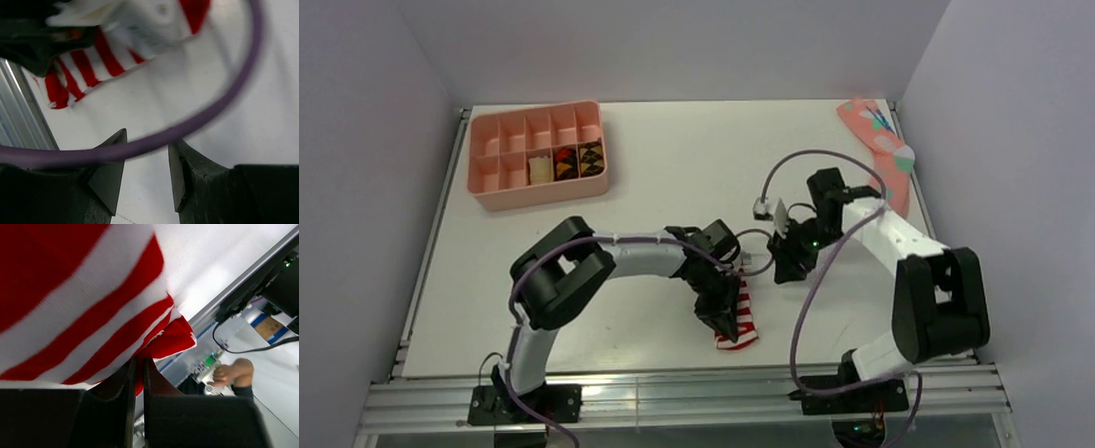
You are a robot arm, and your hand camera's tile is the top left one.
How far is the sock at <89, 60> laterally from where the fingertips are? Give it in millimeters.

Just about 65 mm left.

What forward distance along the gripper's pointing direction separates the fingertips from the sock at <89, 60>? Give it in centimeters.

Around 8.7 cm to go.

